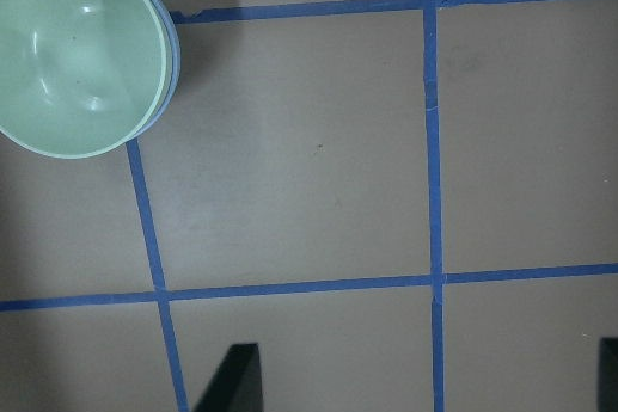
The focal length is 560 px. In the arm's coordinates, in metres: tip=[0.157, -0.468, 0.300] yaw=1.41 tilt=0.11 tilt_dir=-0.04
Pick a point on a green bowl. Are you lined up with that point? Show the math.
Green bowl: at (86, 48)
Where the gripper would land: (395, 143)
Error right in the image: about -0.232 m
Error up in the image: about 0.083 m
Image right, in the arm's axes = (cos(yaw), sin(yaw)) = (cos(1.41), sin(1.41)) = (0.160, 0.987)
Image up, in the arm's axes = (-sin(yaw), cos(yaw)) = (-0.987, 0.160)
Move = error right * image right + error up * image up = -0.232 * (0.160, 0.987) + 0.083 * (-0.987, 0.160) = (-0.119, -0.216) m
Target = tip + move = (0.157, -0.468) + (-0.119, -0.216) = (0.038, -0.684) m
Length of the move = sqrt((-0.119)^2 + (-0.216)^2) = 0.247 m
Lined up (within 0.02 m)? 0.247 >= 0.02, so no
